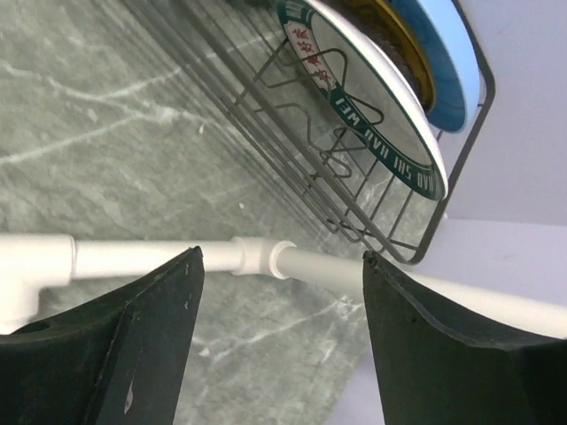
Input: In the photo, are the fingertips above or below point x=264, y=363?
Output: Above.
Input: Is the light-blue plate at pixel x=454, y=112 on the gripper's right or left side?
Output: Right.
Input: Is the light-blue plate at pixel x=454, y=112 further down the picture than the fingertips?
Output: No.
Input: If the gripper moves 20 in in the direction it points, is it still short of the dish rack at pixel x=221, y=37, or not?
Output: No.
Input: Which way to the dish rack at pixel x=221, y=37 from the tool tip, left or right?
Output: Left.
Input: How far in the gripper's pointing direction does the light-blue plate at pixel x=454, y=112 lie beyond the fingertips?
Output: 181 mm.
